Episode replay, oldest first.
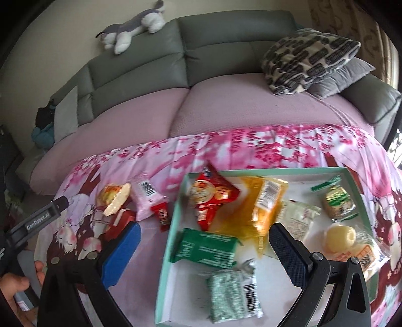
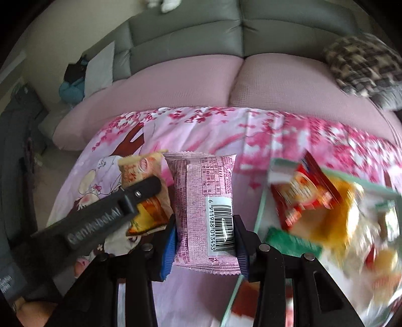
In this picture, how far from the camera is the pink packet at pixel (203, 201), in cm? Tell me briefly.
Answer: Roughly 10.1 cm.
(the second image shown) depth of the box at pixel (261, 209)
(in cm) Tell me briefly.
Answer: 16.3 cm, roughly.
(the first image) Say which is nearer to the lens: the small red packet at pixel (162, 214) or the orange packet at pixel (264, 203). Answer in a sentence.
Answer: The orange packet is closest.
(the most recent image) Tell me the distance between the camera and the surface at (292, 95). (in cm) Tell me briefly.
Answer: 30.4 cm or so.
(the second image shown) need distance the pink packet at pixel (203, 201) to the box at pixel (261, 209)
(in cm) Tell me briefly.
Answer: roughly 9.2 cm
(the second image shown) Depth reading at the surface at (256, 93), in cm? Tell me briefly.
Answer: Estimated at 34.3 cm.
